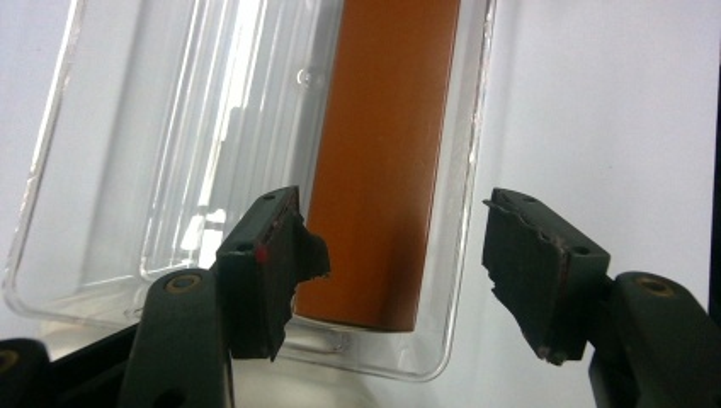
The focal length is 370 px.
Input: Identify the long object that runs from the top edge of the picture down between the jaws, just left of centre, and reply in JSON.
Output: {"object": "long orange-brown block or box"}
Input: Where along the depth axis is the spot at pixel column 471, row 198, counting from the camera?
Output: 20.6 centimetres
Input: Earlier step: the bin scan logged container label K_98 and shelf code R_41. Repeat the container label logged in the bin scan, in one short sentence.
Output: The container label logged was K_98.
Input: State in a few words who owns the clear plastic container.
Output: Can't tell from the photo.
Input: Between the box at column 383, row 153 and the tray at column 92, row 153, which is at greater depth?
Output: the tray
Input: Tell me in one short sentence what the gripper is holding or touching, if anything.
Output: The gripper's jaws are open and it isn't holding anything.
